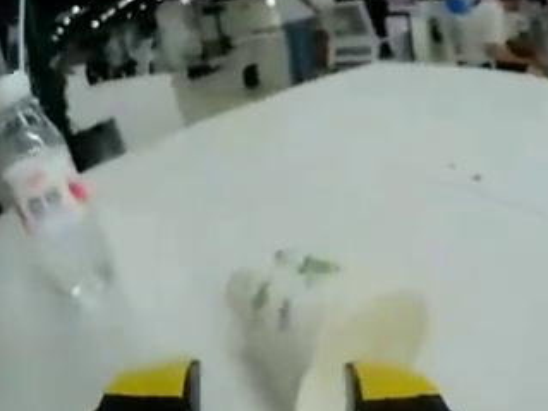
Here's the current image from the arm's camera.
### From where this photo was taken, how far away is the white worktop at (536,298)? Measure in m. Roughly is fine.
0.17

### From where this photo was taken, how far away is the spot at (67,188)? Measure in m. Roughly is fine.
0.23

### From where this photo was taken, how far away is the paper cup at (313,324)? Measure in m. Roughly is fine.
0.12

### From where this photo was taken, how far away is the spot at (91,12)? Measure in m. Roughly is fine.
4.08

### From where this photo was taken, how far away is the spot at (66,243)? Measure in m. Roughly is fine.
0.23

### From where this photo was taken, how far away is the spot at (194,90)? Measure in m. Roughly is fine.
4.98

